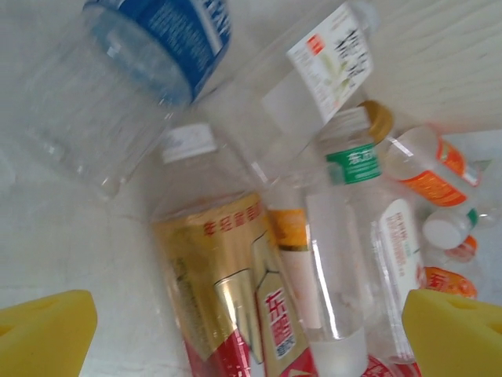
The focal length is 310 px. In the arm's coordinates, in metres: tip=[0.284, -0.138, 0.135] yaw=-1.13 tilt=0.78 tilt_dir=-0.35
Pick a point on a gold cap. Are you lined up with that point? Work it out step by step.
Gold cap: pixel (380, 115)
Where the gripper would land if lowered vertically: (136, 257)
Offset right in the image: about 0.187 m
Offset up in the image: about 0.108 m
Image right, in the arm's axes = (cos(yaw), sin(yaw)) = (cos(-1.13), sin(-1.13)) = (0.427, -0.904)
Image up, in the arm's axes = (-sin(yaw), cos(yaw)) = (0.904, 0.427)
Move = offset right * image right + offset up * image up = 0.187 * (0.427, -0.904) + 0.108 * (0.904, 0.427) = (0.177, -0.123) m
New position = tip + move = (0.284, -0.138) + (0.177, -0.123) = (0.461, -0.261) m
Distance to move = sqrt(0.177^2 + (-0.123)^2) = 0.216 m
Lined up (within 0.02 m)? 0.216 >= 0.02, so no
